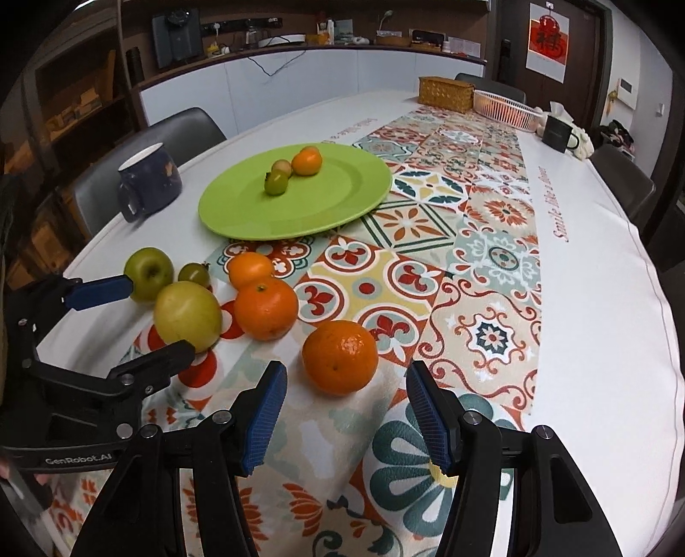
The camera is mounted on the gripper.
Operator: Camera-to-orange at pixel [340, 356] range (mm)? A rough figure will do.
Robot: 126 mm
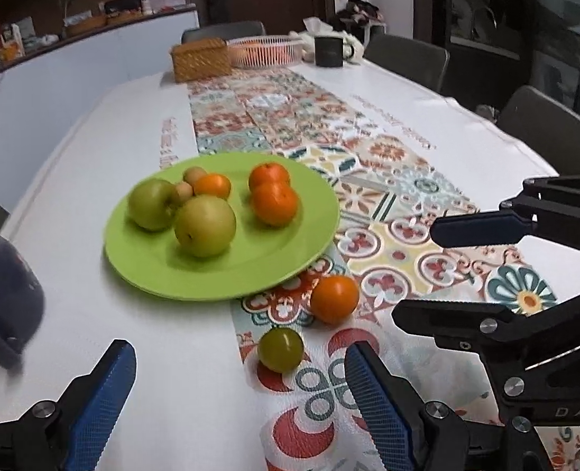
Operator: Camera-to-pink basket at pixel [265, 51] range (mm)? A rough figure will do.
Robot: 840 mm
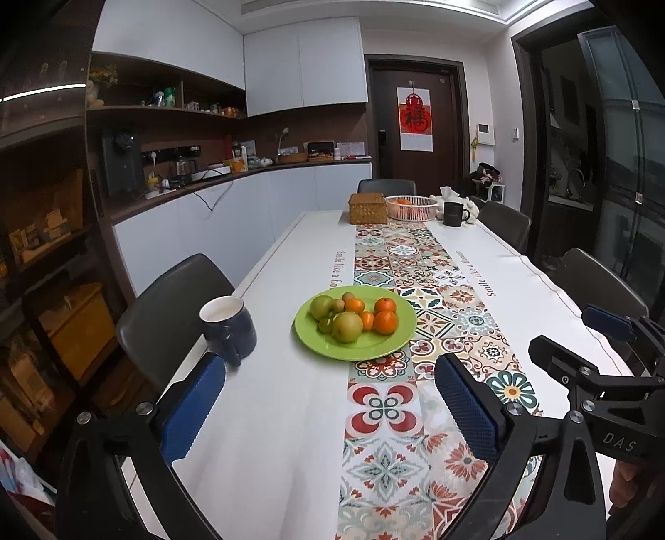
Operator: Camera-to-green plate at pixel [395, 341] range (mm)? A rough figure will do.
Robot: 396 mm
